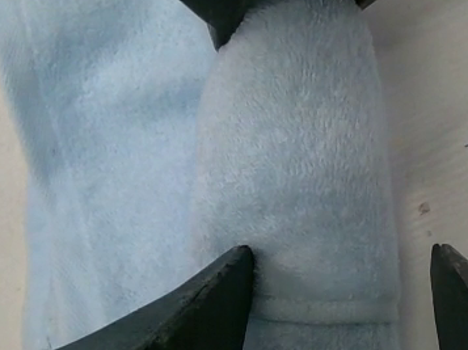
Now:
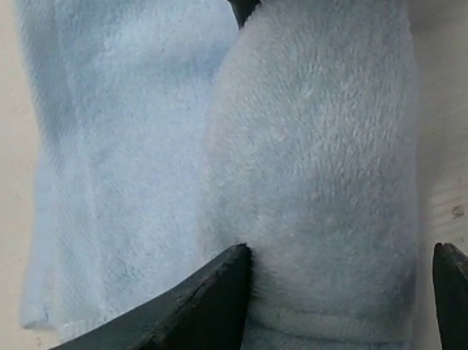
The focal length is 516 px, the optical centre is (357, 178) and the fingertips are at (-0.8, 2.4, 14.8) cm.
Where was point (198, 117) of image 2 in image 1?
[177, 146]
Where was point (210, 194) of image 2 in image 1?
[208, 201]
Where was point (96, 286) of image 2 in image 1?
[96, 311]
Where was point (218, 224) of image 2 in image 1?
[213, 231]
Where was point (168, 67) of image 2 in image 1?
[144, 103]
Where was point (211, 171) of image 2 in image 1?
[209, 178]
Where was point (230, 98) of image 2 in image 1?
[226, 106]
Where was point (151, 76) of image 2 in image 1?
[129, 113]
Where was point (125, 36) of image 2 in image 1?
[101, 78]
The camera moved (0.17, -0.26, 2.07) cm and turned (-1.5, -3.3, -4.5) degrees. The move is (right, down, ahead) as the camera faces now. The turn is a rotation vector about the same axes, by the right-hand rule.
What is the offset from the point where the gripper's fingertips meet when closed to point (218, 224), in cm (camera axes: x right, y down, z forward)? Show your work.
In image 1: (213, 231)
Lens distortion: small
Corrected for the turn = (213, 231) rotated by (1.5, 3.3, 4.5) degrees = (242, 207)
Shift in x = 242 - 218 = 24 px
Pixels from centre = 242 - 357 = -115 px
Depth = (focal length * move right - pixels from centre * move ahead) / shift = (516 * 0.17 - (-115) * 2.07) / 24 = (87.72 - (-238.05)) / 24 = 325.77 / 24 = 13.6 cm
Right of the camera = (x - centre x) * depth / focal length = (218 - 357) * 13.6 / 516 = -3.7 cm
Down from the camera = (y - centre y) * depth / focal length = (224 - 178) * 13.6 / 516 = 1.2 cm
From the fingertips = (right, down, depth) - fingertips = (-3.7, 1.2, 13.6) - (-0.8, 2.4, 14.8) = (-2.9, -1.2, -1.2) cm
Between the fingers? maybe
